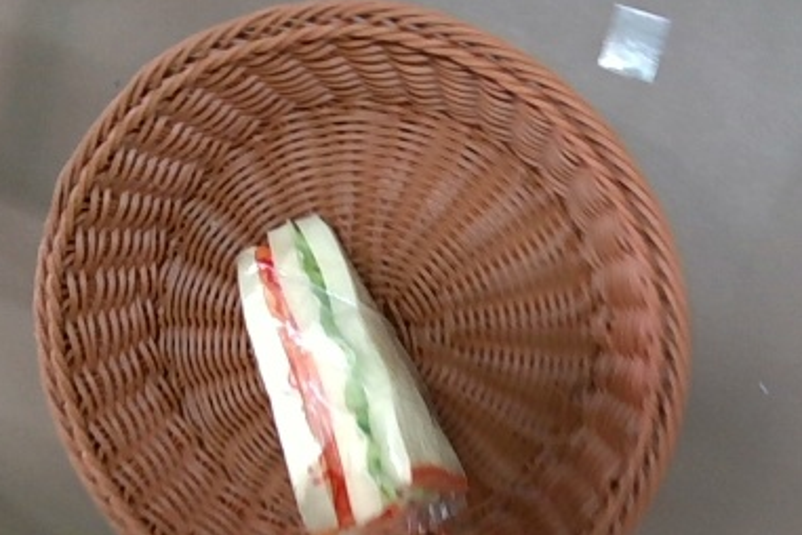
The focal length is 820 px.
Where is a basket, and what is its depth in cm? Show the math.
Pixel: (533, 175)
Edges: (36, 326), (689, 326)
Apparent size = 689 − 36 = 653 px
Real size ≈ 29.2 cm
Distance = focal length × real size / apparent size = 820 × 29.2 / 653 = 36.7 cm
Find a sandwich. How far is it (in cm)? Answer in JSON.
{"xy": [346, 388], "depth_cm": 32.1}
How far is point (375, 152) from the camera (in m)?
0.384
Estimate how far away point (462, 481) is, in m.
0.389
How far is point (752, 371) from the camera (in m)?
0.401
